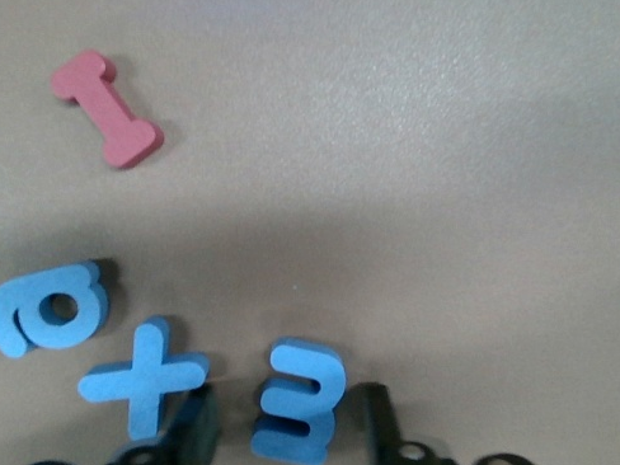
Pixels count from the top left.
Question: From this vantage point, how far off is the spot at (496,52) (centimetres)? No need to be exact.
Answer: 15

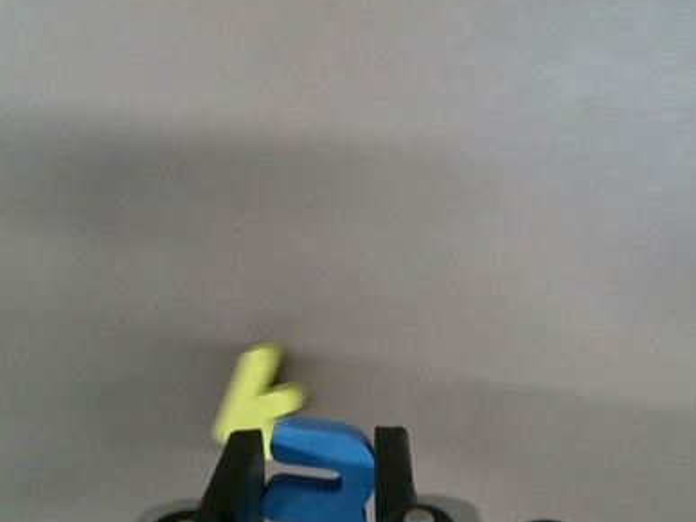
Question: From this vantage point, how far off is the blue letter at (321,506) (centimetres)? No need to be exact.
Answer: 15

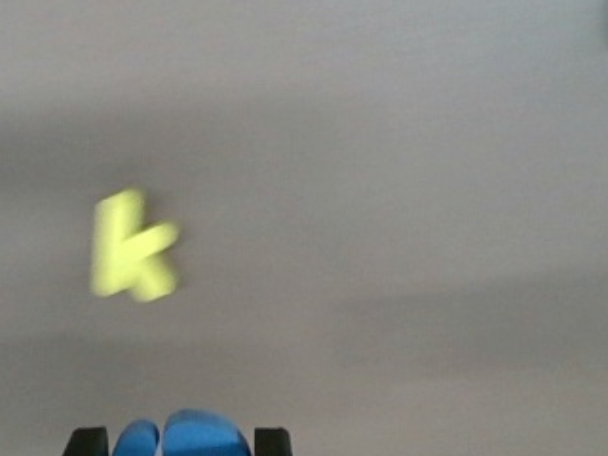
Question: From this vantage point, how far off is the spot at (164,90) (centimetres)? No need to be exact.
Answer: 23

